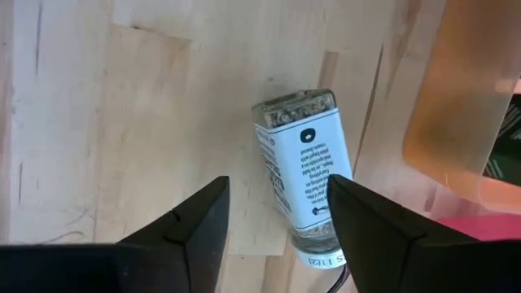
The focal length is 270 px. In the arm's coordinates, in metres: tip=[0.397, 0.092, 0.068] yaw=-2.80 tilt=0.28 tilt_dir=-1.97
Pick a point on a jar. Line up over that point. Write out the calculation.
Jar: pixel (303, 183)
Spot straight below the gripper: (253, 153)
Error right in the picture ≈ 0.022 m
Error up in the picture ≈ -0.010 m
Picture right, in the arm's axes = (cos(yaw), sin(yaw)) = (cos(-2.80), sin(-2.80)) = (-0.942, -0.335)
Picture up, in the arm's axes = (-sin(yaw), cos(yaw)) = (0.335, -0.942)
Move = error right * picture right + error up * picture up = 0.022 * (-0.942, -0.335) + (-0.010) * (0.335, -0.942) = (-0.024, 0.002) m
Target = tip + move = (0.397, 0.092) + (-0.024, 0.002) = (0.373, 0.094) m
Distance to move = sqrt((-0.024)^2 + 0.002^2) = 0.024 m
Already lined up (within 0.02 m)? 0.024 >= 0.02, so no
